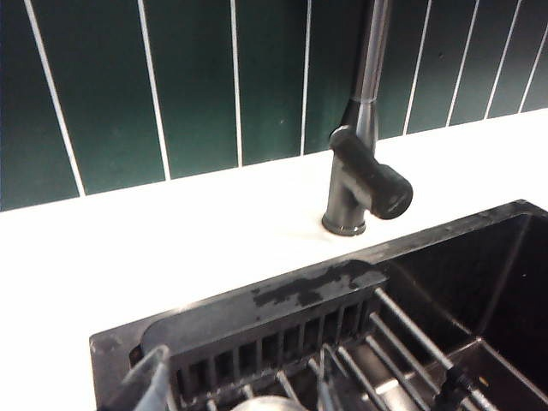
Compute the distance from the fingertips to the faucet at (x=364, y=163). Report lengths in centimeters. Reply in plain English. Estimated at 27.5 cm.
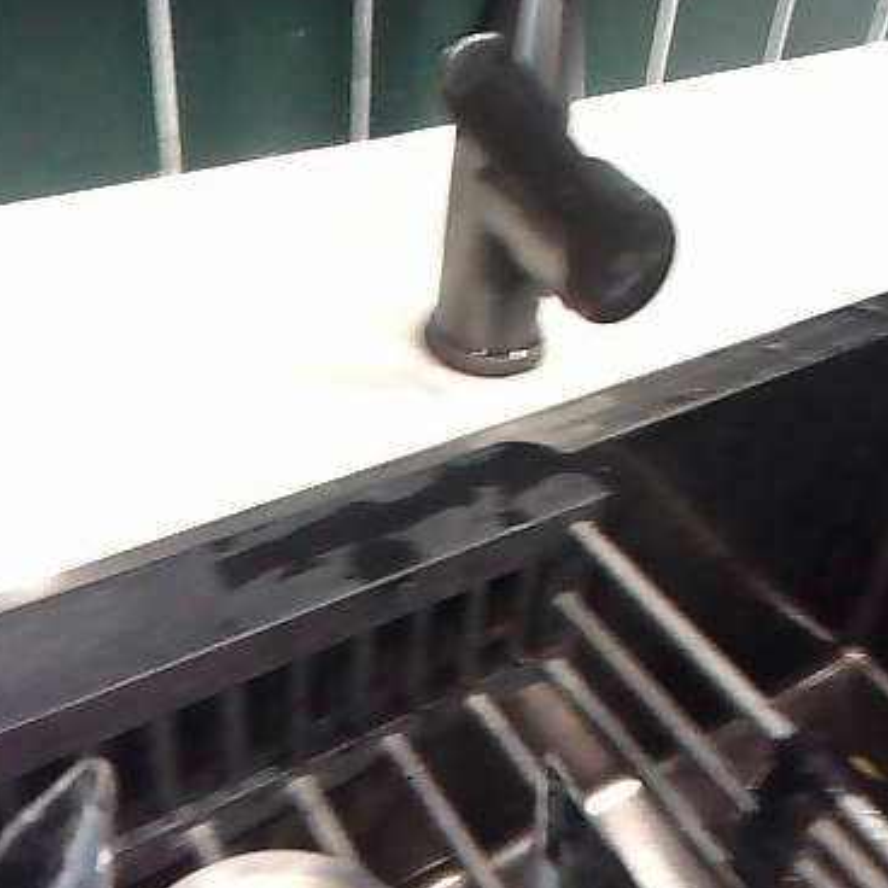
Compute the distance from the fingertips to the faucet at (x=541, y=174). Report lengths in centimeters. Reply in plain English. Estimated at 22.3 cm.
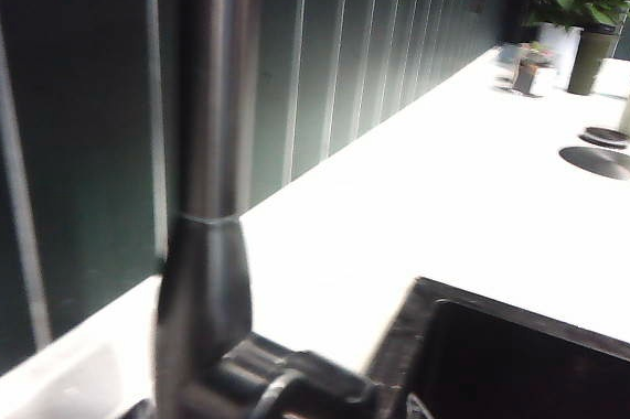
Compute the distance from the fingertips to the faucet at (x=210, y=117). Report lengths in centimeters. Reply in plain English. Estimated at 9.6 cm.
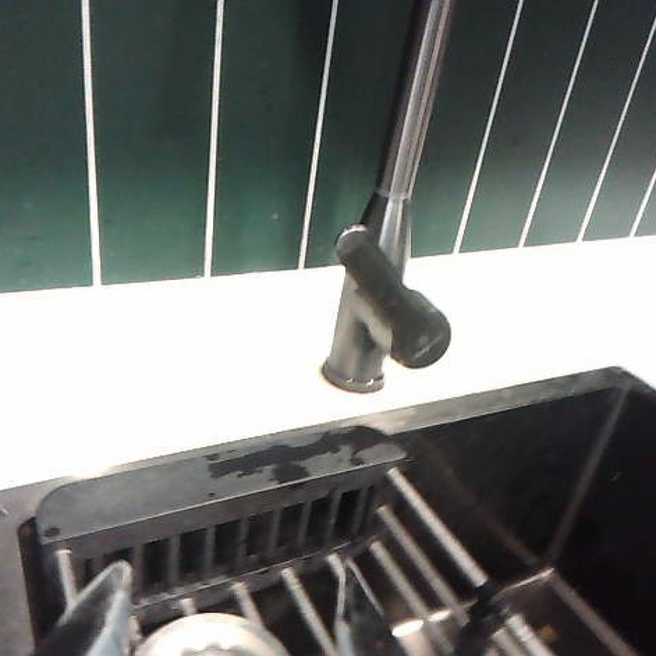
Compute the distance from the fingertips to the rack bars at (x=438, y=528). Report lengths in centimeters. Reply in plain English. Estimated at 27.7 cm.
